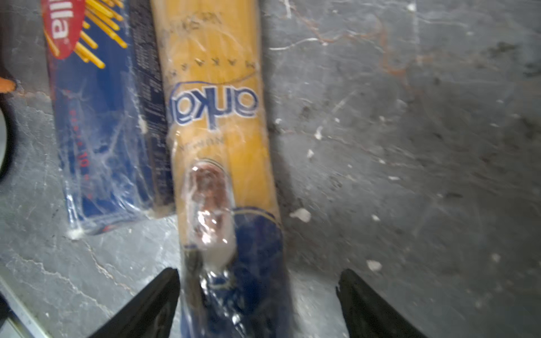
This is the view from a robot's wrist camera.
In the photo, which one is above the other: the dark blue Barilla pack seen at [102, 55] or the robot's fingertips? the dark blue Barilla pack seen at [102, 55]
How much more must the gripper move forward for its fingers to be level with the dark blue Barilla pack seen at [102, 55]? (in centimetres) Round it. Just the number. 6
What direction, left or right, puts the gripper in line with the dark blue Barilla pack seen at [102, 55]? left
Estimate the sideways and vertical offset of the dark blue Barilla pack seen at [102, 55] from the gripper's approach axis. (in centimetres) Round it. 8 left; 9 up
